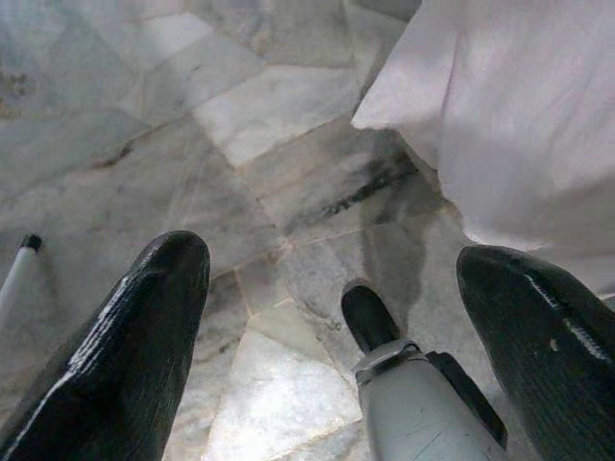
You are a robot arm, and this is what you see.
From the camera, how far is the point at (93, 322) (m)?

Close to 0.063 metres.

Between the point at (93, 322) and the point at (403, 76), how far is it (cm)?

roughly 50.9 centimetres

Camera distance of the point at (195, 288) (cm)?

Depth: 8.9 centimetres.

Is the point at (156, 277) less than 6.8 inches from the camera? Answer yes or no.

yes

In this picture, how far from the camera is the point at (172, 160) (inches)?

I'd say 28.1 inches.

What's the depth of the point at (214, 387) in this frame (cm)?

Maybe 63.7 centimetres.

